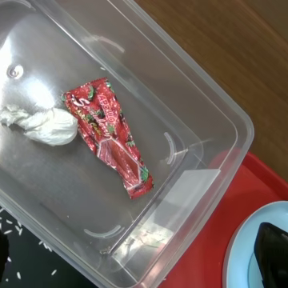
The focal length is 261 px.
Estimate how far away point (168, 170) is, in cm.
30.9
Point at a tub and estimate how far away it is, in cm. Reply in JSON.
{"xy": [210, 104], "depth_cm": 24.2}
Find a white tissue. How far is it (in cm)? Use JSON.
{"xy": [38, 125], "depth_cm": 24.7}
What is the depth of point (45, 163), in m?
0.27
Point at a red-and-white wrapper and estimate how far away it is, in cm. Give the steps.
Pixel: (110, 136)
Endpoints: (83, 85), (135, 198)
Span in the image = √((135 − 83)² + (198 − 85)²) = 124 px
True span ≈ 13.6 cm
Depth = focal length × true span ÷ span in the image = 261 × 13.6 ÷ 124 = 28.6 cm
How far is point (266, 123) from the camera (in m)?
0.37
